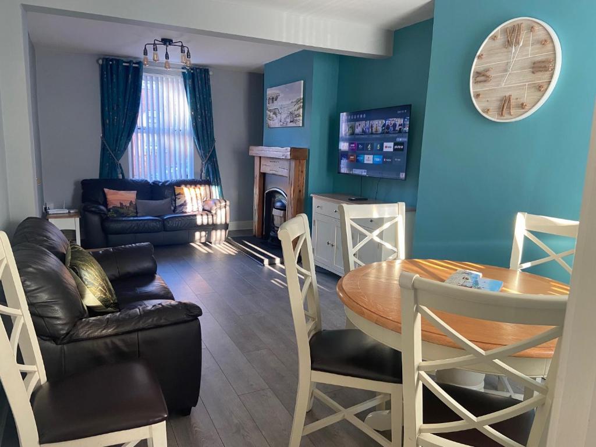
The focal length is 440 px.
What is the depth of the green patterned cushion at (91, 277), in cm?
231.8
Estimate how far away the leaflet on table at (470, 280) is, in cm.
187.8
